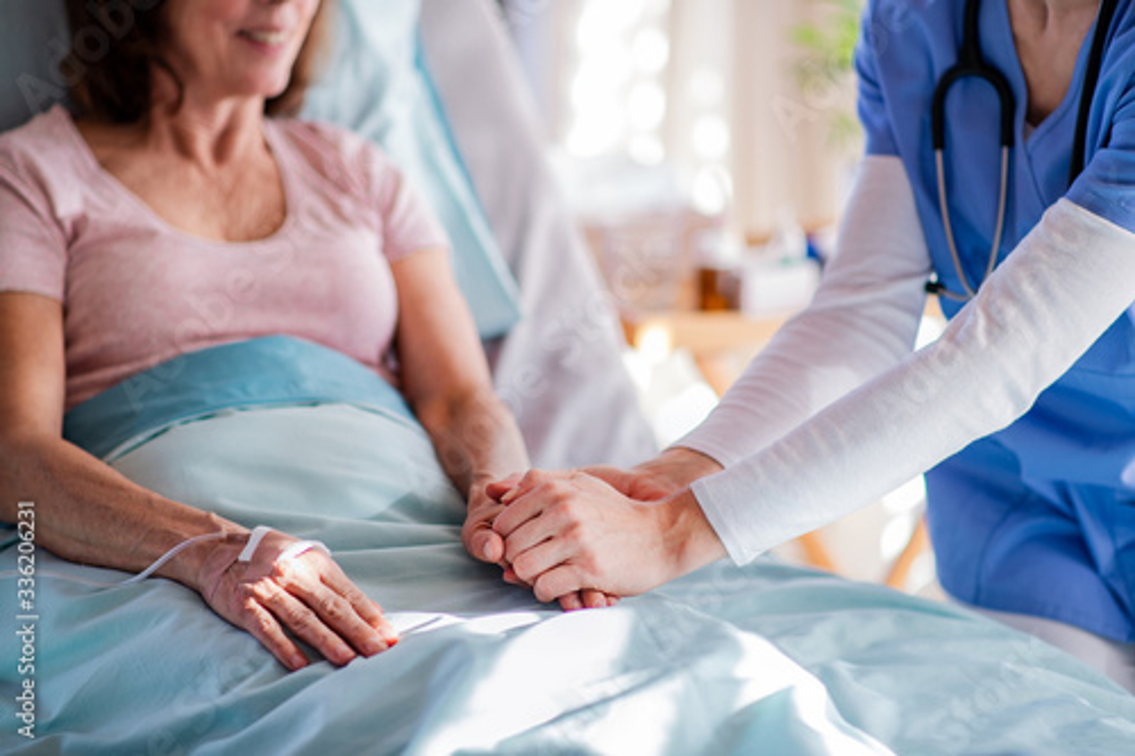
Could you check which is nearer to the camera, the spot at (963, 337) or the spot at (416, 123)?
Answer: the spot at (963, 337)
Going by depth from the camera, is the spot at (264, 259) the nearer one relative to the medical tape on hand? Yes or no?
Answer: no
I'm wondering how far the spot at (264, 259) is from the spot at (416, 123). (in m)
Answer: roughly 0.44 m
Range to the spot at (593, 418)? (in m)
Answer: roughly 2.13 m
